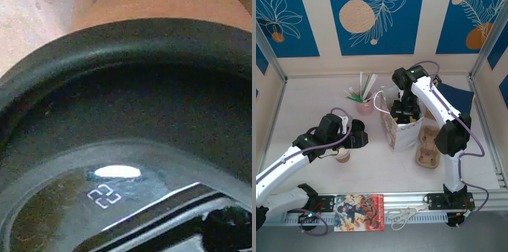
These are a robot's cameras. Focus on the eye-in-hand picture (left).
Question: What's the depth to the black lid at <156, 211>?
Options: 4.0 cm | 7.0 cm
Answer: 7.0 cm

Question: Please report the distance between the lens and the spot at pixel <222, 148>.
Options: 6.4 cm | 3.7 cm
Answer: 6.4 cm

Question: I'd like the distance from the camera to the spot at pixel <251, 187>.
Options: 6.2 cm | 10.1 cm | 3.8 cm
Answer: 6.2 cm

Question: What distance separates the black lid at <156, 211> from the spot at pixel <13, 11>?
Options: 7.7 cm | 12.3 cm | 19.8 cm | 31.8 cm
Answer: 12.3 cm

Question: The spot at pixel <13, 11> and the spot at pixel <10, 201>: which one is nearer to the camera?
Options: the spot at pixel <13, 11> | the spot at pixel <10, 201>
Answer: the spot at pixel <10, 201>

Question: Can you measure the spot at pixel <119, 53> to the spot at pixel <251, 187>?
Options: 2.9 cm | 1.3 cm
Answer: 2.9 cm

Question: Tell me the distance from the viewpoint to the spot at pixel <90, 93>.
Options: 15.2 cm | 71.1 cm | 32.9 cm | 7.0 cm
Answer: 7.0 cm

